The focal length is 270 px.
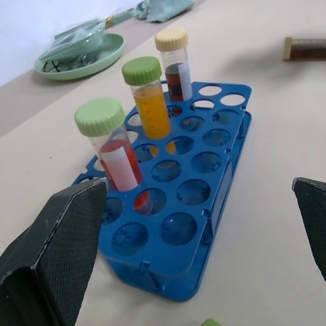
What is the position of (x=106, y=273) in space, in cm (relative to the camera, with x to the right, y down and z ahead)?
(-4.7, 9.2, 22.3)

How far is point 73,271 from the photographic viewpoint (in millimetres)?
72

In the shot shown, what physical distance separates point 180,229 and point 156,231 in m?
0.020

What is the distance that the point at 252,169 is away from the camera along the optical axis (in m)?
0.271

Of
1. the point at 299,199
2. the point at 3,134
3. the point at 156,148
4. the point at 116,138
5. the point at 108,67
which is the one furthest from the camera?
the point at 108,67

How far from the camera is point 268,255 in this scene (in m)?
0.203

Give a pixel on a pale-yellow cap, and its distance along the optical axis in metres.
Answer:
(288, 49), 0.412 metres

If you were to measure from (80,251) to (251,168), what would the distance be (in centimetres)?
22.7

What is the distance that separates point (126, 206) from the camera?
21.1 cm

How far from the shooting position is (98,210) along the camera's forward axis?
3.61 inches

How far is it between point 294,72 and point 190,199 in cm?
30.0

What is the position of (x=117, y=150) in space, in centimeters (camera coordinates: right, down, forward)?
(-3.3, -0.9, 20.0)

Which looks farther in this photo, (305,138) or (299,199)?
(305,138)

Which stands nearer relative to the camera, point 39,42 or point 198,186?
point 198,186

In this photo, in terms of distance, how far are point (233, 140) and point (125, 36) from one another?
55.0 cm

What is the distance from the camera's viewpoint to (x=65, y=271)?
68mm

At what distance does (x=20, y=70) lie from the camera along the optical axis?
61.8 cm

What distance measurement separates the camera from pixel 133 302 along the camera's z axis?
7.92 inches
